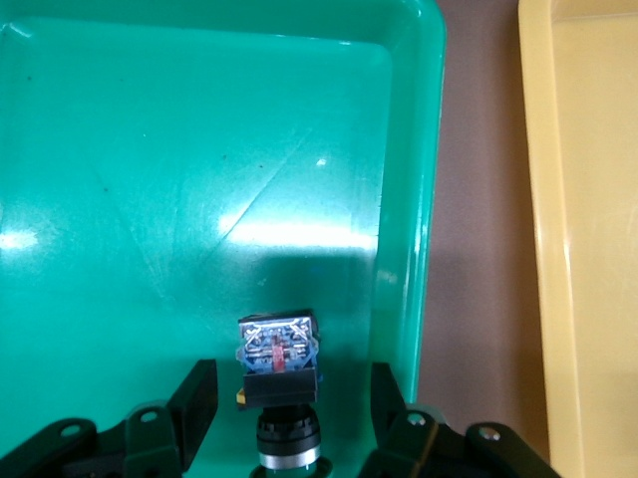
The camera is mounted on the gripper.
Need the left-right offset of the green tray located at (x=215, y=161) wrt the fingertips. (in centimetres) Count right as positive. -4.4
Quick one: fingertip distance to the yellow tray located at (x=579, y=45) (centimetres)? 22.2
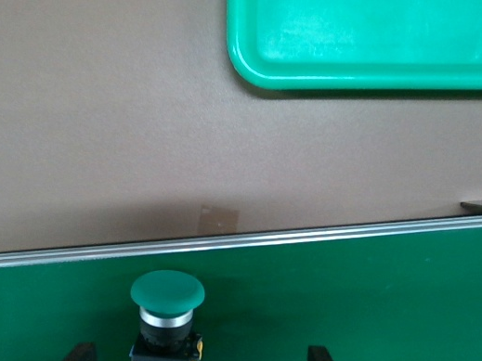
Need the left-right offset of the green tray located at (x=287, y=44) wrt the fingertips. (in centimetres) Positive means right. 5.3
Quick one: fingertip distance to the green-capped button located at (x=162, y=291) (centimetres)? 4.1
